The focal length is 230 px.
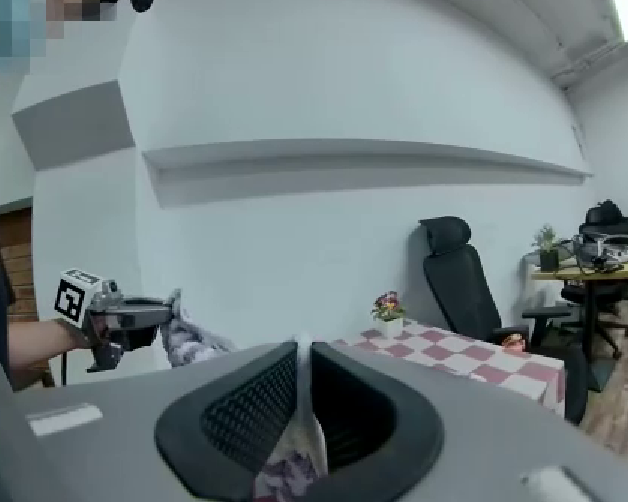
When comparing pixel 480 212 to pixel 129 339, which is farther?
pixel 480 212

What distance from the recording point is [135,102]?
491 mm

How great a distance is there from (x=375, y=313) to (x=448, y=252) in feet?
1.598

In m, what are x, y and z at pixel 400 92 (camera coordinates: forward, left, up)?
(0.857, -0.404, 0.716)

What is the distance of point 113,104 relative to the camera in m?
0.414

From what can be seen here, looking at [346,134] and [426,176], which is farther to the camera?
[426,176]

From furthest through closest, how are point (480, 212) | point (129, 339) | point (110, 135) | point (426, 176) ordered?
point (480, 212), point (426, 176), point (110, 135), point (129, 339)

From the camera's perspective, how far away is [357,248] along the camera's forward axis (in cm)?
92.4

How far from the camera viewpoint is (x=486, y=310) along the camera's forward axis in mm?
920

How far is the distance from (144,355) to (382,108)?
3.927 ft

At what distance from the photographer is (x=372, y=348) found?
69.5cm

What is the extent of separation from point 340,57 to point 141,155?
868 millimetres

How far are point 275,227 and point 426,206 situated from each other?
0.754 m

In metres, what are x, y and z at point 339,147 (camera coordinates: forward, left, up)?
(0.827, -0.102, 0.403)

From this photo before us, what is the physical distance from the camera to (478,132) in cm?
102.1

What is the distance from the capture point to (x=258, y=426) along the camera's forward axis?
7.1 centimetres

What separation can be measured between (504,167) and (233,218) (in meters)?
1.872

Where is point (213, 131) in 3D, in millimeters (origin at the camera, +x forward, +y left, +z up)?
(616, 316, 375)

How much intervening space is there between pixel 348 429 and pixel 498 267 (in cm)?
163.4

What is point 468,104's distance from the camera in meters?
1.028

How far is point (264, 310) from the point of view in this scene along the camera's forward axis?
31.52 inches

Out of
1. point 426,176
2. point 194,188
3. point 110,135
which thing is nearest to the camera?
point 110,135

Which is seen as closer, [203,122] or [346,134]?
[203,122]
